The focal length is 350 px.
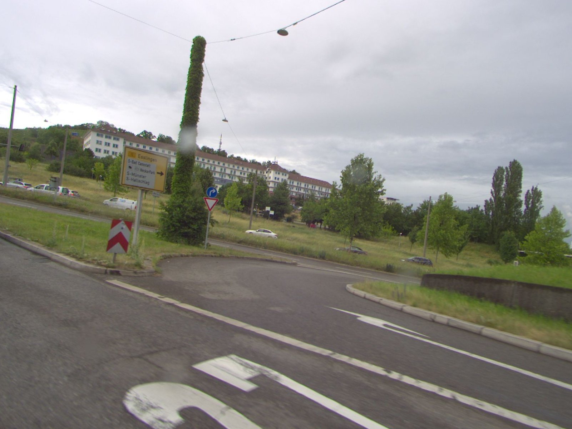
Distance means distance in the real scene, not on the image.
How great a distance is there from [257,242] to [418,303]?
1005 inches

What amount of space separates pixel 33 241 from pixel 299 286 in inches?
295

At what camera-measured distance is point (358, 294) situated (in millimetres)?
11410

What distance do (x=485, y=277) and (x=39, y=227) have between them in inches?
589

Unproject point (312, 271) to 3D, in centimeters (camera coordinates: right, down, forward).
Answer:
(163, 331, 2112)

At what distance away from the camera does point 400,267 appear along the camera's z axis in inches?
1280

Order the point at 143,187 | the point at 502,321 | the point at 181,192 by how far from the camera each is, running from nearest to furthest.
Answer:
1. the point at 502,321
2. the point at 143,187
3. the point at 181,192

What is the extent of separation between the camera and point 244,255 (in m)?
21.6

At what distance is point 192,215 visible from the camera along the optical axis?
64.8 ft

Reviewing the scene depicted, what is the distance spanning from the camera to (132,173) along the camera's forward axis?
1408 cm

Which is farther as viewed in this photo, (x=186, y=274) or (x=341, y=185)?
(x=341, y=185)

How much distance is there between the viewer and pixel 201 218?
20459 millimetres

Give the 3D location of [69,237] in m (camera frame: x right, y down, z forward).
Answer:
(-7.17, 0.74, 11.84)

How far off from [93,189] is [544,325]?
86.3m

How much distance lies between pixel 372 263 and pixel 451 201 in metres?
32.1

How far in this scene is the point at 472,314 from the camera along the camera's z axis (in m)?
8.03

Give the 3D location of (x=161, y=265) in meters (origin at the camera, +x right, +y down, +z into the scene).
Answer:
(-3.82, 1.50, 10.82)

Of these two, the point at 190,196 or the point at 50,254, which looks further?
the point at 190,196

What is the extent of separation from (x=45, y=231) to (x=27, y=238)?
2.54 meters

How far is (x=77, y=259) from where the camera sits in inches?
313

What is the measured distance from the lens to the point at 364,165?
36123 mm

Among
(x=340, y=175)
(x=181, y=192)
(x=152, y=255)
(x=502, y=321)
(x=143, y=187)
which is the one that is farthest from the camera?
(x=340, y=175)

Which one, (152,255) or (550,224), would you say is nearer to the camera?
(152,255)
